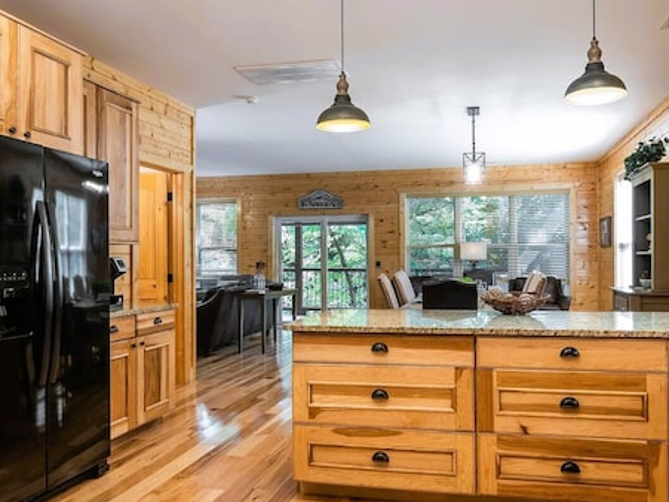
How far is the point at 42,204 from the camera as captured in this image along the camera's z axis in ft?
8.69

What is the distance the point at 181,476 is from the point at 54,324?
3.41ft

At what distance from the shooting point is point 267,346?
23.3 ft

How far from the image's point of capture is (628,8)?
3.10 m

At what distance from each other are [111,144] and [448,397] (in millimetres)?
2887

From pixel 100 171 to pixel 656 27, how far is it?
3396mm

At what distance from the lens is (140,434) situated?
12.3 feet

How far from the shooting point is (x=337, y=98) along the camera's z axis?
3.10 metres

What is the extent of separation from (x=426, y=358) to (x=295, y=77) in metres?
2.65

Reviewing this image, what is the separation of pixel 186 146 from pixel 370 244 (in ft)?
14.6

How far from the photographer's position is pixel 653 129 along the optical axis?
536 cm

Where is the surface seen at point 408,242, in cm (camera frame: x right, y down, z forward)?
(121, -13, 904)

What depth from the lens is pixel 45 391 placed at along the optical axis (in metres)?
2.67

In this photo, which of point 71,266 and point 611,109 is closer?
point 71,266

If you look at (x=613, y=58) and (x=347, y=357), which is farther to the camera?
(x=613, y=58)

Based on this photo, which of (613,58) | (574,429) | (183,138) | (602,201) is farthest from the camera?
(602,201)

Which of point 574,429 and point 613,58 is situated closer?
point 574,429

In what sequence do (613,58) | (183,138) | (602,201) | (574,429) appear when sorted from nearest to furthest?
1. (574,429)
2. (613,58)
3. (183,138)
4. (602,201)

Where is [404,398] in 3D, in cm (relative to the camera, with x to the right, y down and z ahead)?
(32, 68, 256)

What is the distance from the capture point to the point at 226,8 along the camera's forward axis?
10.6 ft

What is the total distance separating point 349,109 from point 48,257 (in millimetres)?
1649

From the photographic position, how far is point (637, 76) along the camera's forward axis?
427 cm

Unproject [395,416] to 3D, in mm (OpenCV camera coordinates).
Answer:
(282, 762, 2567)
